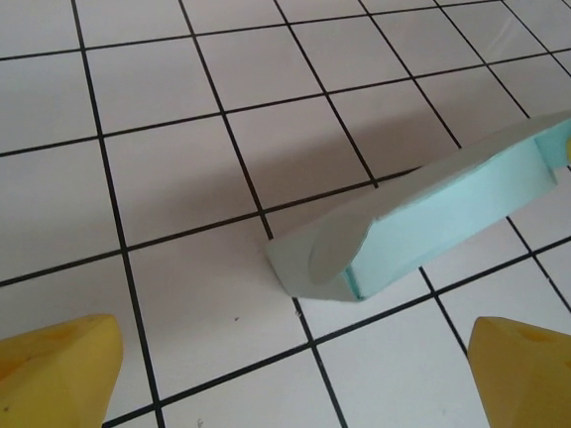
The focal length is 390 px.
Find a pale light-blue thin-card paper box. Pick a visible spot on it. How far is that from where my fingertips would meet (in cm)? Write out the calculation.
Where the fingertips would meet: at (295, 335), depth ≈ 9.4 cm
Pale light-blue thin-card paper box: at (367, 244), depth ≈ 16.7 cm
Ahead = object depth − fingertip depth = 16.7 − 9.4 = 7.3 cm
Right of the fingertips ≈ 3.2 cm
Down from the fingertips ≈ -1.2 cm
Straight-line distance = √(ahead² + right² + down²) = √(7.3² + 3.2² + (-1.2)²) = 8.1 cm
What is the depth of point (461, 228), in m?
0.189
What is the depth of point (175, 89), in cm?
34.3
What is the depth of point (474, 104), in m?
0.396
